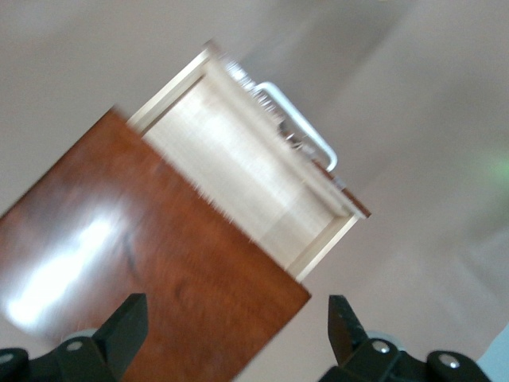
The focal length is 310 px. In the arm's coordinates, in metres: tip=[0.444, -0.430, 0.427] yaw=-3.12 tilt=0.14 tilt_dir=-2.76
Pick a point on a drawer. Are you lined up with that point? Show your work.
Drawer: at (231, 134)
Where the gripper would land: (226, 238)
Gap right in the image ~ 0.013 m
Gap up in the image ~ 0.142 m
Image right, in the arm's axes = (cos(yaw), sin(yaw)) = (cos(-3.12), sin(-3.12)) = (-1.000, -0.022)
Image up, in the arm's axes = (-sin(yaw), cos(yaw)) = (0.022, -1.000)
Move = gap right * image right + gap up * image up = 0.013 * (-1.000, -0.022) + 0.142 * (0.022, -1.000) = (-0.010, -0.142) m
New position = tip + move = (0.444, -0.430) + (-0.010, -0.142) = (0.434, -0.572) m
Distance to move = sqrt((-0.010)**2 + (-0.142)**2) = 0.142 m
Lined up (within 0.02 m)? 0.142 >= 0.02, so no
